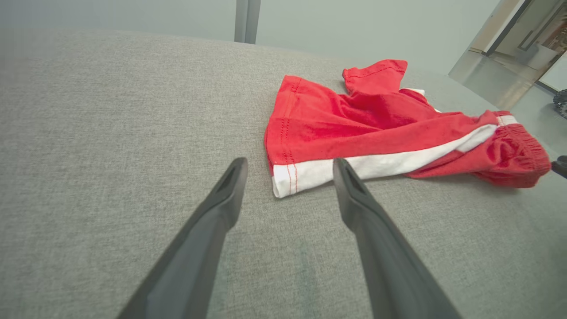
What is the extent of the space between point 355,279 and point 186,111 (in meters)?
0.193

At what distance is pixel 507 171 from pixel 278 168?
0.730 feet

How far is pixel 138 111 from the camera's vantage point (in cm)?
18.6

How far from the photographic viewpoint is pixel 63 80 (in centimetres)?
19.4

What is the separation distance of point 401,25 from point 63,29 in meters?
0.948

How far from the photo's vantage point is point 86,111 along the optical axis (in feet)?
0.570

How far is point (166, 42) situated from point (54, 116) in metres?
0.192

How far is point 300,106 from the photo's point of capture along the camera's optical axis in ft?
0.680

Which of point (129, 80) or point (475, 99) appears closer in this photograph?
point (129, 80)

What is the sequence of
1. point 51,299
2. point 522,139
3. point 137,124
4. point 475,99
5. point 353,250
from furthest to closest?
point 475,99, point 522,139, point 137,124, point 353,250, point 51,299

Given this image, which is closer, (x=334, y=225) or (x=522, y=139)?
(x=334, y=225)

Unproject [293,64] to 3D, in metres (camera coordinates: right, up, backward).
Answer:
(0.016, 0.135, -0.331)

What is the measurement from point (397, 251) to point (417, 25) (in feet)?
3.344

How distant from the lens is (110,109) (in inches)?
7.13

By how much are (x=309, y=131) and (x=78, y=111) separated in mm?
195

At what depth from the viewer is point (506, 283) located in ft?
0.558

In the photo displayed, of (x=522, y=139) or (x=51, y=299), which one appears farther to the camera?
(x=522, y=139)

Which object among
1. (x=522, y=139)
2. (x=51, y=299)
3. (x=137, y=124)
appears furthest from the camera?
(x=522, y=139)

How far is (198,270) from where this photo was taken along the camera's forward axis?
0.203 ft

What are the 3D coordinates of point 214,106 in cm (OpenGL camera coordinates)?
(-6.8, 4.6, -21.3)

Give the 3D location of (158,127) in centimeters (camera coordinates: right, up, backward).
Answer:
(-10.4, 2.1, -17.9)

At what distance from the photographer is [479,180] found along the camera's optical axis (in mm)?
238

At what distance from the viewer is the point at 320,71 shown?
0.338 m
